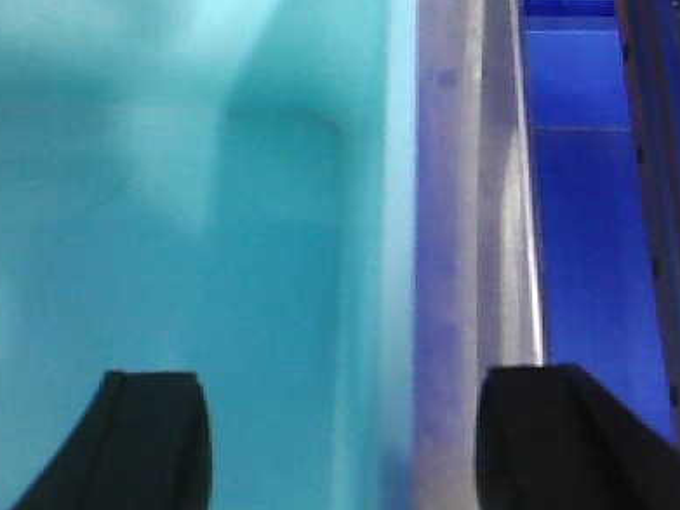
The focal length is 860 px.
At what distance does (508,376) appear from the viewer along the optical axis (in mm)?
109

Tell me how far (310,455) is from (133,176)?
0.281 ft

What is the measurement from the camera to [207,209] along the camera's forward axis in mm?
222

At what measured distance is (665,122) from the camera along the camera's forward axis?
0.783ft

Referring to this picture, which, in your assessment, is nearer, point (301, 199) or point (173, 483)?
point (173, 483)

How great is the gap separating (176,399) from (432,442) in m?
0.14

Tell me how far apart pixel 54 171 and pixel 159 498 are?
15.3 centimetres

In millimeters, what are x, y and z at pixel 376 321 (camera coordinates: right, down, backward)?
(5, 10, -131)

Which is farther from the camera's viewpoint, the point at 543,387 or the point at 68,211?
the point at 68,211

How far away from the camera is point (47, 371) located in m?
0.21

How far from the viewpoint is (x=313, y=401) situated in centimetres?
22.4

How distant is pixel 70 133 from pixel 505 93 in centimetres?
12.0

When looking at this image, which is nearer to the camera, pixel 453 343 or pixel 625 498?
pixel 625 498

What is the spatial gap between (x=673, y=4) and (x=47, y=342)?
19.4 cm

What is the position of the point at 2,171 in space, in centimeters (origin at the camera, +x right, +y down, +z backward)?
(-8.8, -2.2, -22.3)

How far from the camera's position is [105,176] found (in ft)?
0.73

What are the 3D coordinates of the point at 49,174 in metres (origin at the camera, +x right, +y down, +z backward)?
(-0.076, -0.021, -0.223)

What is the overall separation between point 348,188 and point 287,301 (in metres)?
0.03

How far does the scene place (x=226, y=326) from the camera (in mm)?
216

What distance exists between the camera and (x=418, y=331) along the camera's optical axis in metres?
0.23

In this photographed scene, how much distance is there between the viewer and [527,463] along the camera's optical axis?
3.78 inches
